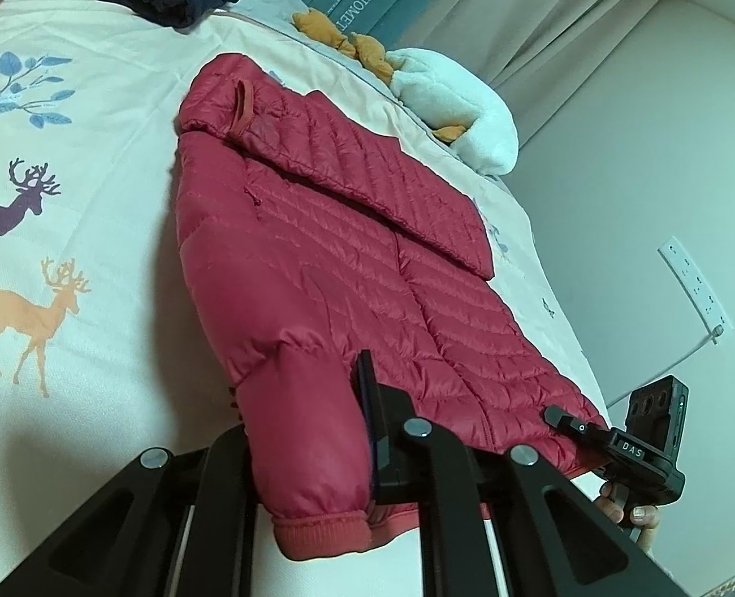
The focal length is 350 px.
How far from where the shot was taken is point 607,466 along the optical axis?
0.25 m

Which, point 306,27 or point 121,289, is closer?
point 121,289

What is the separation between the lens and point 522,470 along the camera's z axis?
69mm

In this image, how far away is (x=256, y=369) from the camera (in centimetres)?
9.4

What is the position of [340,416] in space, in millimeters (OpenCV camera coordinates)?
(-6, 29, 83)

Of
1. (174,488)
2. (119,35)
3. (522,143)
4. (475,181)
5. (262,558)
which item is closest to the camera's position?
(174,488)

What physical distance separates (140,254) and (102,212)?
4.2 centimetres

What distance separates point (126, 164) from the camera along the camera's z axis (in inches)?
7.95

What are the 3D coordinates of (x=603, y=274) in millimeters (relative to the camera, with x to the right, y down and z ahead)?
(916, -74, 1121)

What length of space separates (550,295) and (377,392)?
0.90m

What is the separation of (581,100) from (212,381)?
1955mm

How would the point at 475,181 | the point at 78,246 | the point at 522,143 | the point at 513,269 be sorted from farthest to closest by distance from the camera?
the point at 522,143, the point at 475,181, the point at 513,269, the point at 78,246

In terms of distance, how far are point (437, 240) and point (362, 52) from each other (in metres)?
0.79

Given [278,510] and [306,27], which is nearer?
[278,510]

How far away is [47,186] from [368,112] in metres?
0.65

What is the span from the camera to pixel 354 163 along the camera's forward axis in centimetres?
33.6

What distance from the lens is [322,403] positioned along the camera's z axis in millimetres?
84

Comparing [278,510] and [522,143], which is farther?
[522,143]

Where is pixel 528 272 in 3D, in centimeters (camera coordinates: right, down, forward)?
(40.8, -5.9, 81.2)

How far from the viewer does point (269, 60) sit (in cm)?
53.0

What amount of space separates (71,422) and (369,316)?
19.2 cm

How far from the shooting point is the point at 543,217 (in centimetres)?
141.9

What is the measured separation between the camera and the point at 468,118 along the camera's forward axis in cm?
82.8
